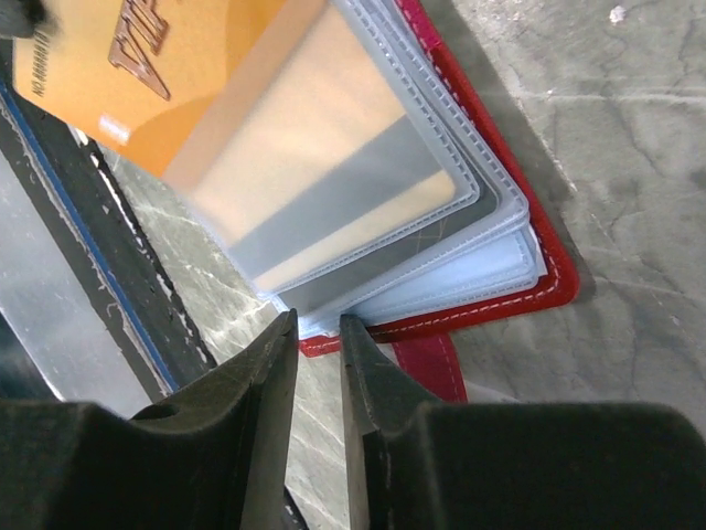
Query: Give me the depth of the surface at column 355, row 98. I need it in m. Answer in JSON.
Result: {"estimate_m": 0.103}
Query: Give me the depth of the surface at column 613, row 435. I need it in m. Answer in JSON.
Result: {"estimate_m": 0.032}
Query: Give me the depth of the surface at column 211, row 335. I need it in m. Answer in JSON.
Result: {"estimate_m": 0.229}
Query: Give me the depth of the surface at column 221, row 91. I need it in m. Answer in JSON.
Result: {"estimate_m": 0.115}
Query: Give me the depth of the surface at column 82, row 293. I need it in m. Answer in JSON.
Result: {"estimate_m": 0.320}
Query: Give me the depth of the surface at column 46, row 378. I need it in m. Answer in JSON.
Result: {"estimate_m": 0.619}
